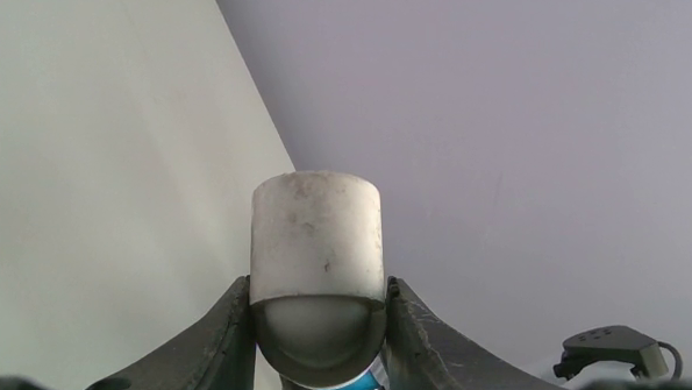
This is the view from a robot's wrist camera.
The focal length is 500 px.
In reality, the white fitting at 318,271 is 3cm wide.
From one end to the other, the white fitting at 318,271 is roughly 5cm.
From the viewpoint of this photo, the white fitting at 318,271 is 12cm away.
